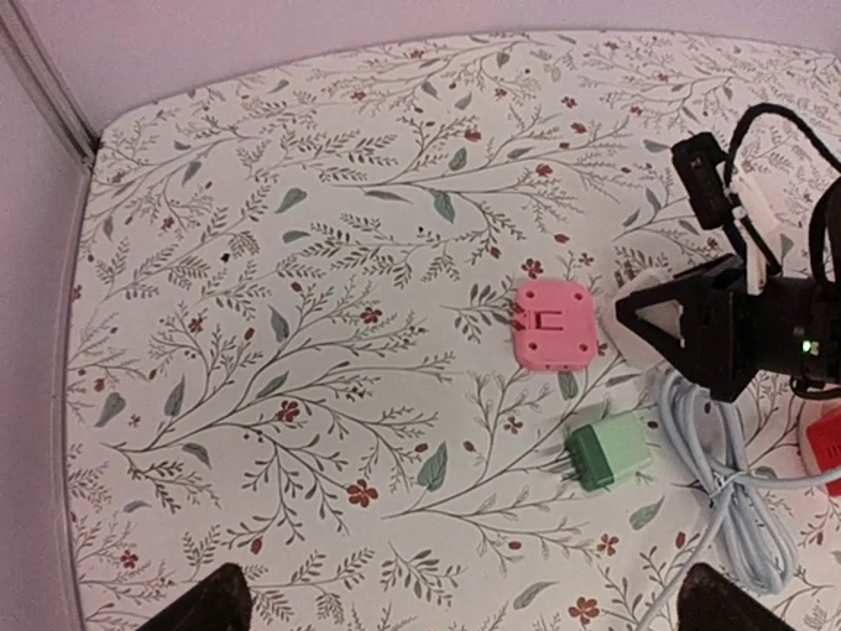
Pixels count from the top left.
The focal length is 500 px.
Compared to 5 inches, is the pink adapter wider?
no

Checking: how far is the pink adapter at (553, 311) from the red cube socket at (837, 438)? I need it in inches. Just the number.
8.9

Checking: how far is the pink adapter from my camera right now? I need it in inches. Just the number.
13.7

